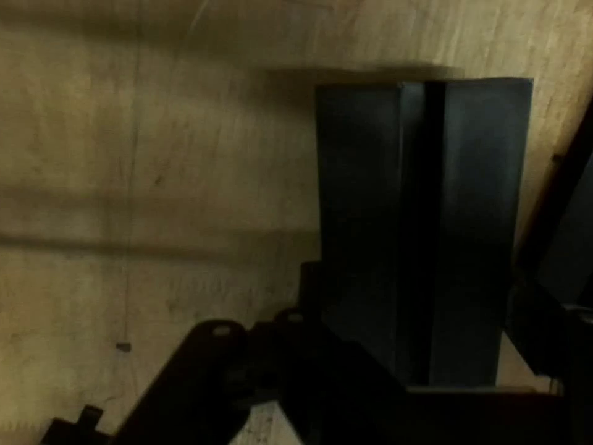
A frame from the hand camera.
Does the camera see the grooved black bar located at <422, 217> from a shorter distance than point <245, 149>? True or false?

true

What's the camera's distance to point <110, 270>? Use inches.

Point <110, 270> sits about 7.4 inches away.

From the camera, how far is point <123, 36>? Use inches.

The camera is 6.3 inches from point <123, 36>.

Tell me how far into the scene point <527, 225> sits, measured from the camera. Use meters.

About 0.187 meters from the camera.

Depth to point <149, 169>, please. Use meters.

0.175 meters.

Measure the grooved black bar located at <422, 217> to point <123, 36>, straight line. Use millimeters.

~118 millimeters

